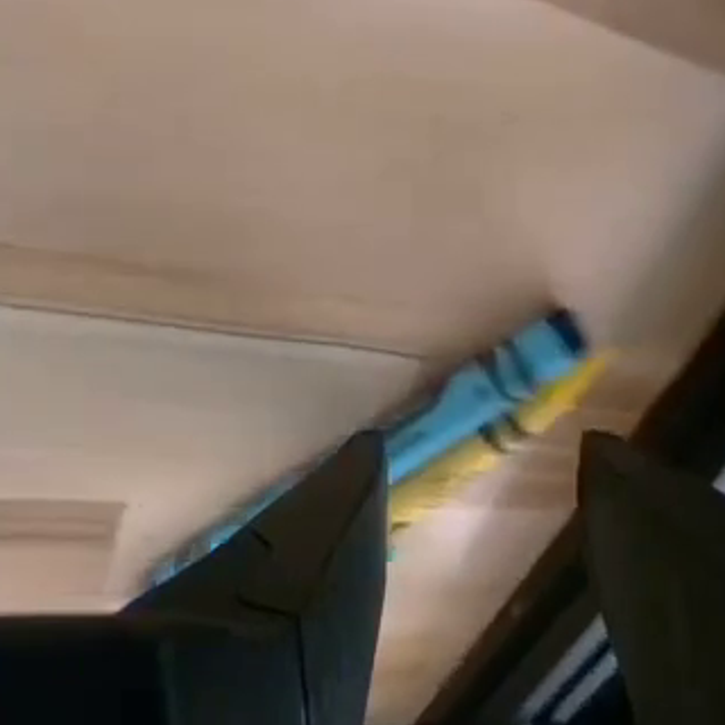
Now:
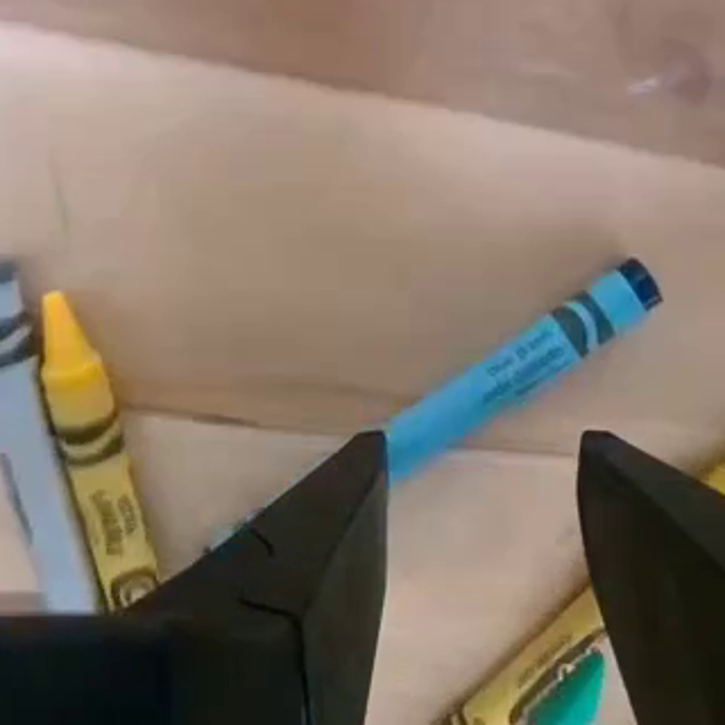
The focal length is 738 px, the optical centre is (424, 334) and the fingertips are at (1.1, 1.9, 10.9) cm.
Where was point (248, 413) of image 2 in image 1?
out of view
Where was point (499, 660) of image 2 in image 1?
[242, 502]
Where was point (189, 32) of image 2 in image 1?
out of view
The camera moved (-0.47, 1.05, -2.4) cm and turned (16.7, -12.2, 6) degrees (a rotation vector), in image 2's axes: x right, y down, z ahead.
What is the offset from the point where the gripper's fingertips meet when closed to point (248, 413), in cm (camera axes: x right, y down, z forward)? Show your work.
Same point in image 1: out of view, so can't triangulate
Depth by eye ≈ 11.4 cm
Right of the camera = (x - centre x) * depth / focal length = (248 - 424) * 11.4 / 738 = -2.7 cm
Down from the camera = (y - centre y) * depth / focal length = (413 - 334) * 11.4 / 738 = 1.2 cm
Offset = (right, down, depth) - fingertips = (-2.7, 1.2, 11.4) - (1.1, 1.9, 10.9) = (-3.8, -0.7, 0.5) cm
Would the fingertips close on that exact spot? maybe
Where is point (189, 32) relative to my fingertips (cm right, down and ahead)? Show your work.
Same point in image 1: out of view, so can't triangulate
Depth by eye ≈ 9.3 cm
Right of the camera = (x - centre x) * depth / focal length = (189 - 424) * 9.3 / 738 = -3.0 cm
Down from the camera = (y - centre y) * depth / focal length = (32 - 334) * 9.3 / 738 = -3.8 cm
Offset = (right, down, depth) - fingertips = (-3.0, -3.8, 9.3) - (1.1, 1.9, 10.9) = (-4.1, -5.7, -1.6) cm
Would the fingertips close on that exact spot? no
